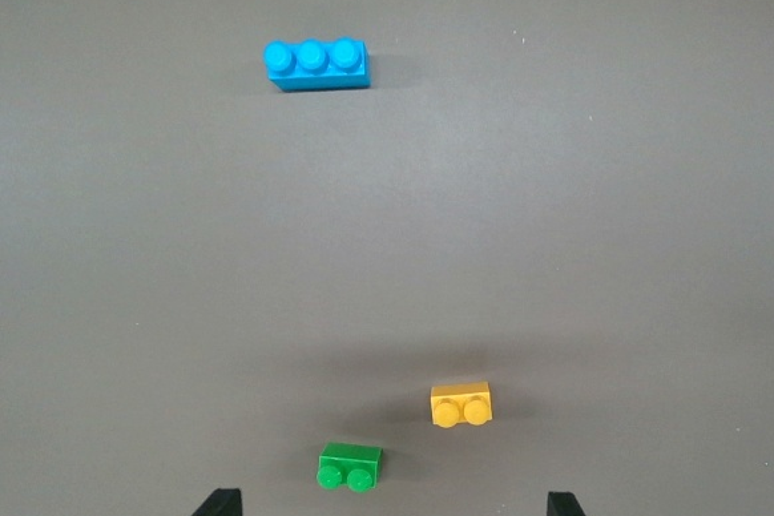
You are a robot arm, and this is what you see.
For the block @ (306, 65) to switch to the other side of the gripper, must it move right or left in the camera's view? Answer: right
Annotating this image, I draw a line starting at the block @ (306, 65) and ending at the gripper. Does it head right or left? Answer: right
